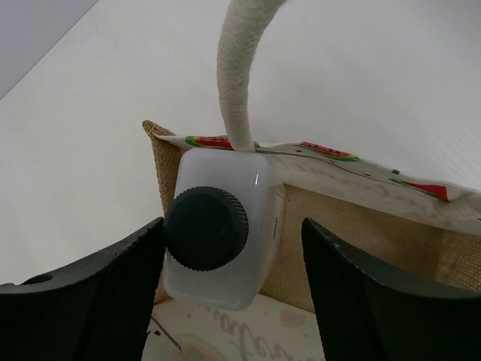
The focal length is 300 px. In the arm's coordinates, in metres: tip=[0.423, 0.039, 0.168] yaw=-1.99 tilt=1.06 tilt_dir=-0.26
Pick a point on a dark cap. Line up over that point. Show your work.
Dark cap: at (218, 225)
Where the gripper would land: (233, 222)
Offset right in the picture ≈ 0.001 m
Offset up in the picture ≈ -0.002 m
Picture right, in the arm's axes = (cos(yaw), sin(yaw)) = (cos(-1.99), sin(-1.99)) = (-0.407, -0.913)
Picture up, in the arm's axes = (-sin(yaw), cos(yaw)) = (0.913, -0.407)
Move = offset right × picture right + offset up × picture up = 0.001 × (-0.407, -0.913) + (-0.002) × (0.913, -0.407) = (-0.002, 0.000) m
New position = tip + move = (0.423, 0.039) + (-0.002, 0.000) = (0.421, 0.039) m
Distance to move = √((-0.002)² + 0.000²) = 0.002 m
Already lined up (within 0.02 m)? 0.002 < 0.02, so yes
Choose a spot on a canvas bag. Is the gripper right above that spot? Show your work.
Canvas bag: at (361, 225)
Where the gripper would land: (233, 222)
Offset right in the picture ≈ 0.079 m
Offset up in the picture ≈ 0.001 m
Picture right, in the arm's axes = (cos(yaw), sin(yaw)) = (cos(-1.99), sin(-1.99)) = (-0.407, -0.913)
Picture up, in the arm's axes = (-sin(yaw), cos(yaw)) = (0.913, -0.407)
Move = offset right × picture right + offset up × picture up = 0.079 × (-0.407, -0.913) + 0.001 × (0.913, -0.407) = (-0.031, -0.073) m
New position = tip + move = (0.423, 0.039) + (-0.031, -0.073) = (0.392, -0.034) m
Distance to move = √((-0.031)² + (-0.073)²) = 0.079 m
Lined up (within 0.02 m)? 0.079 ≥ 0.02, so no
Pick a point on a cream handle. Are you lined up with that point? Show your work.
Cream handle: at (240, 68)
Where the gripper would land: (233, 222)
Offset right in the picture ≈ 0.022 m
Offset up in the picture ≈ 0.042 m
Picture right, in the arm's axes = (cos(yaw), sin(yaw)) = (cos(-1.99), sin(-1.99)) = (-0.407, -0.913)
Picture up, in the arm's axes = (-sin(yaw), cos(yaw)) = (0.913, -0.407)
Move = offset right × picture right + offset up × picture up = 0.022 × (-0.407, -0.913) + 0.042 × (0.913, -0.407) = (0.029, -0.037) m
New position = tip + move = (0.423, 0.039) + (0.029, -0.037) = (0.452, 0.002) m
Distance to move = √(0.029² + (-0.037)²) = 0.047 m
Lined up (within 0.02 m)? 0.047 ≥ 0.02, so no
